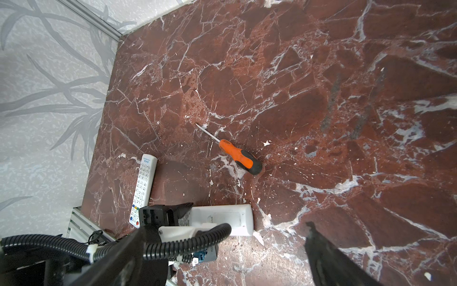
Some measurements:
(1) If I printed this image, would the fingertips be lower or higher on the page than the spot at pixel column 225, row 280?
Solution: Higher
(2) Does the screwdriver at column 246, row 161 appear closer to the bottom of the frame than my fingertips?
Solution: No
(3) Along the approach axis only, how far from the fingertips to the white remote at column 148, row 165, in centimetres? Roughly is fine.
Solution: 30 cm
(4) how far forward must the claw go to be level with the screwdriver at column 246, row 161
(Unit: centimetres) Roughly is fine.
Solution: 18 cm
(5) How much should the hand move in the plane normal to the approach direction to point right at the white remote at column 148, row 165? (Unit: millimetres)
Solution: Left 196 mm, down 154 mm
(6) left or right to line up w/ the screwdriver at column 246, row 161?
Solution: Right
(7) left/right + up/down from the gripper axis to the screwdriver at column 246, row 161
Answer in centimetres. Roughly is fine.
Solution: Right 5 cm, down 7 cm
